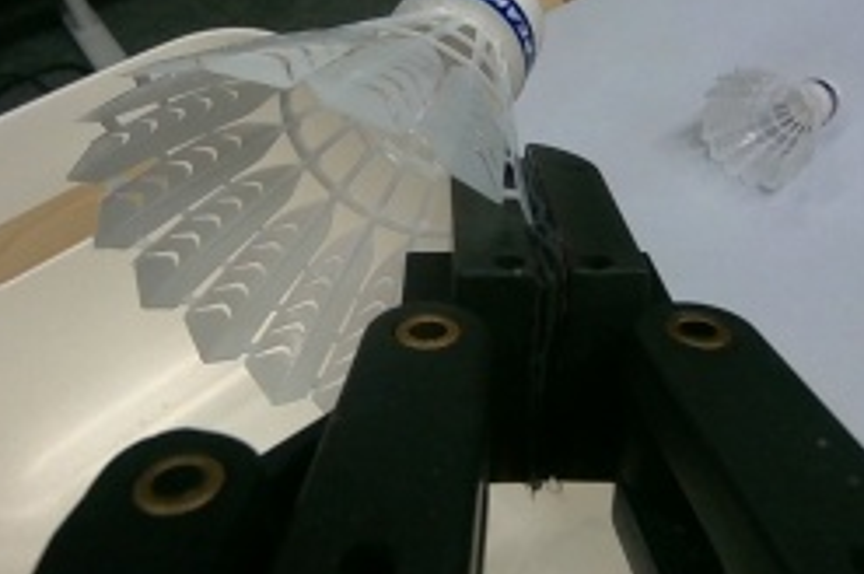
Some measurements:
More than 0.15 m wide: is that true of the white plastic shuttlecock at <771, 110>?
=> Nope
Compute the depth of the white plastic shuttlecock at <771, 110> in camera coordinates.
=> Approx. 0.400 m
